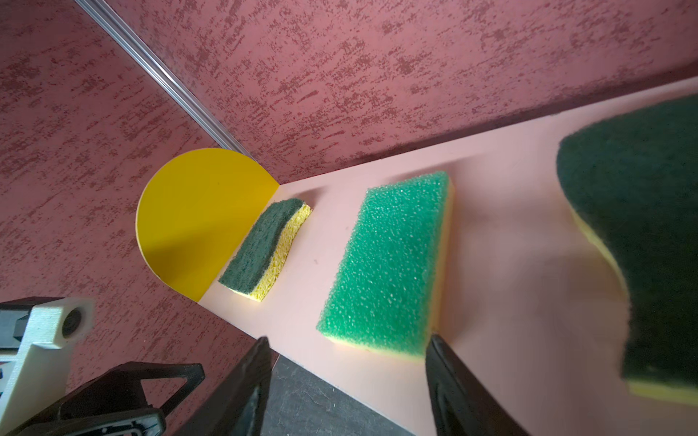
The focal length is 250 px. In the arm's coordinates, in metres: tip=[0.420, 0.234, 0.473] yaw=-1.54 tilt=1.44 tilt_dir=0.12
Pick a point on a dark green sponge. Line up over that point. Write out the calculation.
Dark green sponge: at (629, 161)
Going straight down, the gripper lands at: (402, 398)
Error right in the image ≈ 0.129 m
Error up in the image ≈ 0.046 m
Image right, in the arm's axes = (cos(yaw), sin(yaw)) = (cos(-1.54), sin(-1.54)) = (0.031, -1.000)
Image up, in the arm's axes = (-sin(yaw), cos(yaw)) = (1.000, 0.031)
Move = error right × image right + error up × image up = 0.129 × (0.031, -1.000) + 0.046 × (1.000, 0.031) = (0.050, -0.128) m
Target = tip + move = (0.420, 0.234) + (0.050, -0.128) = (0.470, 0.106) m
Distance to move = √(0.050² + (-0.128)²) = 0.137 m
Lined up to begin with (within 0.02 m)? 0.137 ≥ 0.02, so no
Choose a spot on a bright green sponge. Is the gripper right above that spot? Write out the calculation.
Bright green sponge: at (381, 306)
Going straight down, the gripper lands at: (402, 398)
Error right in the image ≈ 0.006 m (as if seen from straight overhead; perspective puts the point's pixel left of the landing spot)
Error up in the image ≈ 0.034 m
Image right, in the arm's axes = (cos(yaw), sin(yaw)) = (cos(-1.54), sin(-1.54)) = (0.031, -1.000)
Image up, in the arm's axes = (-sin(yaw), cos(yaw)) = (1.000, 0.031)
Move = error right × image right + error up × image up = 0.006 × (0.031, -1.000) + 0.034 × (1.000, 0.031) = (0.034, -0.005) m
Target = tip + move = (0.420, 0.234) + (0.034, -0.005) = (0.454, 0.229) m
Distance to move = √(0.034² + (-0.005)²) = 0.034 m
Lined up (within 0.02 m)? 0.034 ≥ 0.02, so no
